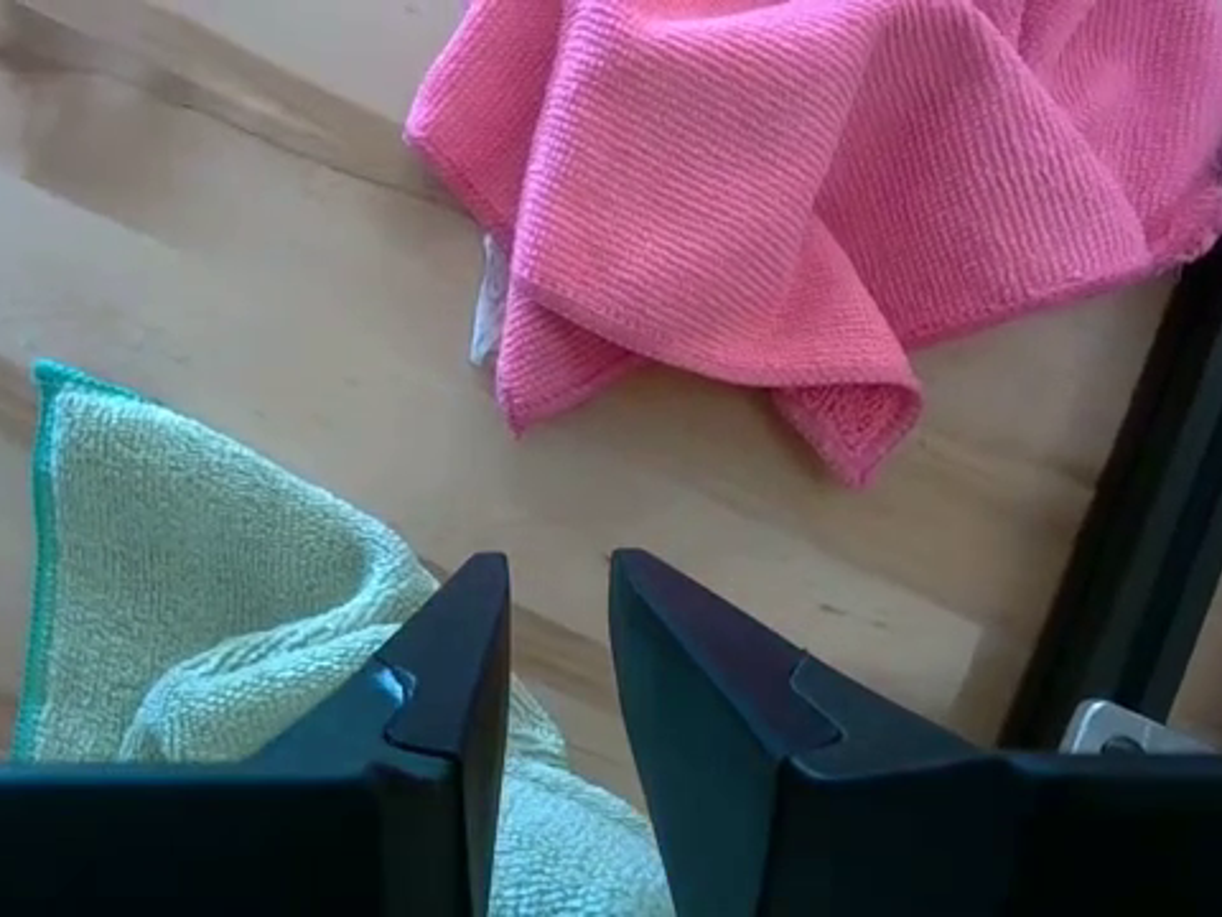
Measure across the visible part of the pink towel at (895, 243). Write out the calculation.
Physical size ~ 17.2 cm
Opposite edges: (492, 243), (1213, 243)
Apparent size = 1213 - 492 = 721 px
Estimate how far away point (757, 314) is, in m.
0.19
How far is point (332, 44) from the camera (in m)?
0.22
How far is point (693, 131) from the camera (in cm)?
17.4
